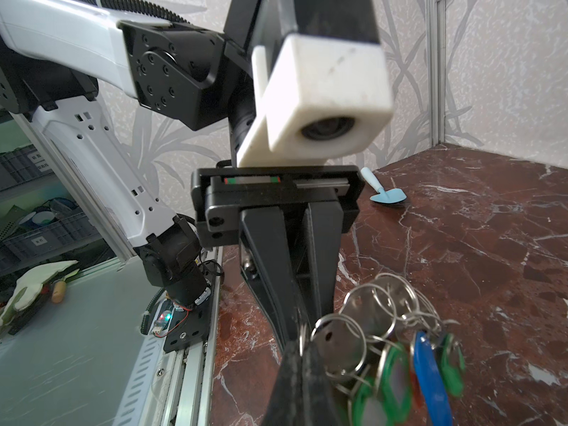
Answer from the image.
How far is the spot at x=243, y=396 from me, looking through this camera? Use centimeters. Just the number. 29.3
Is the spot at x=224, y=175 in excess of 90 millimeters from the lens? yep
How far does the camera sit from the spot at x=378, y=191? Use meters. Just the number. 0.576
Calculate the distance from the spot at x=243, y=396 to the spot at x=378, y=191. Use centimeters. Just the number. 47.6
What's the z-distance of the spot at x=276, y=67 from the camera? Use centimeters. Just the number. 6.5
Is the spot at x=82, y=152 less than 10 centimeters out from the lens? nope
